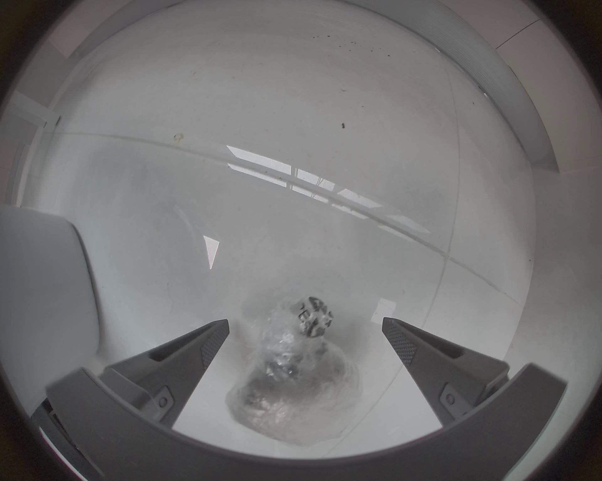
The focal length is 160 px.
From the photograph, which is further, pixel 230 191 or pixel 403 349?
pixel 230 191

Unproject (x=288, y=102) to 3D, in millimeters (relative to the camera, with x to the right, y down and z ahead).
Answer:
(-11, -110, 104)

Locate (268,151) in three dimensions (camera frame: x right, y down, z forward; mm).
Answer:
(-23, -62, 104)

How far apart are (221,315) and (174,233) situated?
0.07m

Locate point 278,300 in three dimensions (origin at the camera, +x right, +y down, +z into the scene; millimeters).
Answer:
(-16, 42, 109)

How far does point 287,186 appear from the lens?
10.6cm

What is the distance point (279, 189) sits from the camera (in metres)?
0.11

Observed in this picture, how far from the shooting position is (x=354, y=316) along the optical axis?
4.56 inches

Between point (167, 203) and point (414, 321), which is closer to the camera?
point (167, 203)

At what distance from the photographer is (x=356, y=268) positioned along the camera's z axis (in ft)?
0.37

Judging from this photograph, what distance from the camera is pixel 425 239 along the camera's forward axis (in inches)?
4.76

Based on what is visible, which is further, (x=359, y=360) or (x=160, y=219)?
(x=359, y=360)

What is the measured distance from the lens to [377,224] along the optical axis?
115 mm

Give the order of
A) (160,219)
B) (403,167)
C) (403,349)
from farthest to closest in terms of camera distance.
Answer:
(403,167)
(160,219)
(403,349)

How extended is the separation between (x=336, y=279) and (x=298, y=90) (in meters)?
0.15

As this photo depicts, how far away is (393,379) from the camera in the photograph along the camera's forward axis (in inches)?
4.90

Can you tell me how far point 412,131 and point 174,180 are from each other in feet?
0.68

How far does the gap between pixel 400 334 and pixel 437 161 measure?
0.527ft

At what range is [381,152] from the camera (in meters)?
0.11

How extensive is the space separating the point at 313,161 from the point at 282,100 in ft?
0.20

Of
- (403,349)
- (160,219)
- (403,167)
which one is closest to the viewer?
(403,349)

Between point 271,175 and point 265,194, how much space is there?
0.54 inches

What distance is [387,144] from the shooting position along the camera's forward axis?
11.4 centimetres
